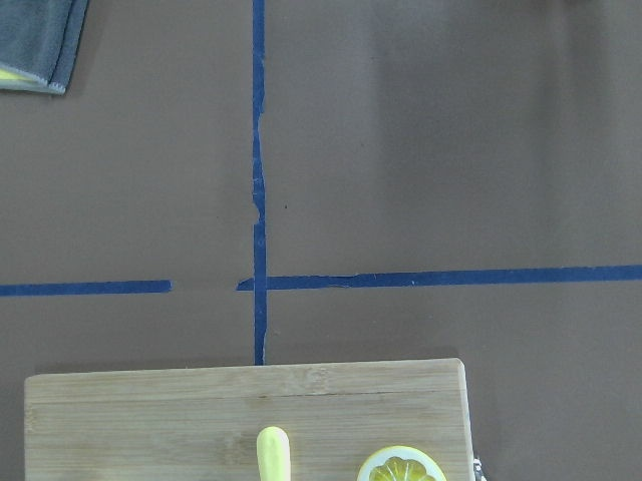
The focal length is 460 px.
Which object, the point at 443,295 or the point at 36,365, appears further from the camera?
the point at 36,365

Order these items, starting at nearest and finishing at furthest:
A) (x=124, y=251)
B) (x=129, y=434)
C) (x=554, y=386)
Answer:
(x=554, y=386) < (x=129, y=434) < (x=124, y=251)

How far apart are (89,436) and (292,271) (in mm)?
195

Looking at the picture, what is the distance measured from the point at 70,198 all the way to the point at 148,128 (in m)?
0.09

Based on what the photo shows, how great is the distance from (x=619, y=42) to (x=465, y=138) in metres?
0.12

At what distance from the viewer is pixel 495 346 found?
1.050ft

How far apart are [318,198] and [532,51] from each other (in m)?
0.19

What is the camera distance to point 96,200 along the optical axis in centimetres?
38.1

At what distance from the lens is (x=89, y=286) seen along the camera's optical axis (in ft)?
1.23

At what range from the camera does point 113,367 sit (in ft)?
1.20

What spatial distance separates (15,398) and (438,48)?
43.5 cm

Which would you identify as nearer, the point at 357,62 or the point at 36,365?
the point at 357,62

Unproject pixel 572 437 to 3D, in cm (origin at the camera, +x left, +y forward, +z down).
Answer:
(-16.6, 30.7, 13.2)

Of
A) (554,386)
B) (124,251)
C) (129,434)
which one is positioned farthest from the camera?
(124,251)

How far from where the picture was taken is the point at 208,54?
14.75 inches

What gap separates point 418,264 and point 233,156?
0.540 feet

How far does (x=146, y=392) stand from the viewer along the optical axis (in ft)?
1.12

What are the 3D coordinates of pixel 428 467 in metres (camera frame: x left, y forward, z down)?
(-0.068, 0.297, 0.147)

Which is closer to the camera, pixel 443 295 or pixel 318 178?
pixel 443 295

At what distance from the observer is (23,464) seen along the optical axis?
1.217 ft

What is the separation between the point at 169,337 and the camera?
0.36m

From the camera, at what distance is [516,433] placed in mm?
313

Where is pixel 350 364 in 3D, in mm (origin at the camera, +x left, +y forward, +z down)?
(-20, 322, 87)
